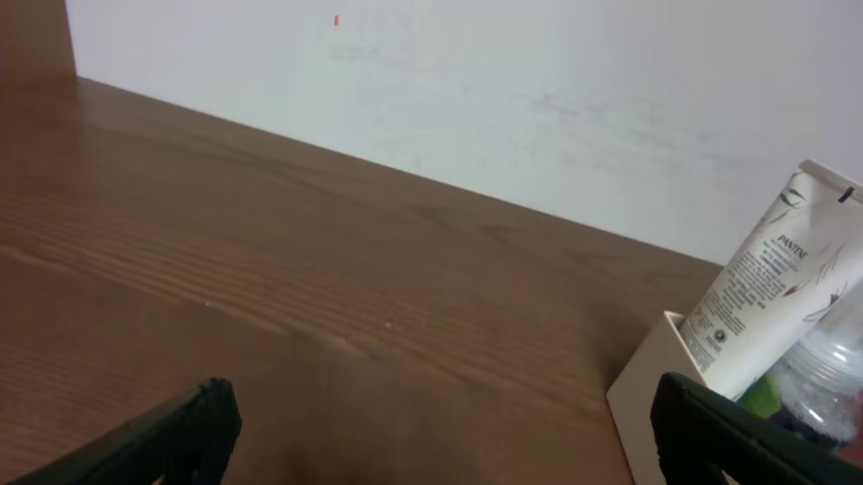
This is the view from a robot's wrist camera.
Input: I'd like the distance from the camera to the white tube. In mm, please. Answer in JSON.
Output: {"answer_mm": 238}
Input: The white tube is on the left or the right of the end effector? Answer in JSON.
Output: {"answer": "right"}
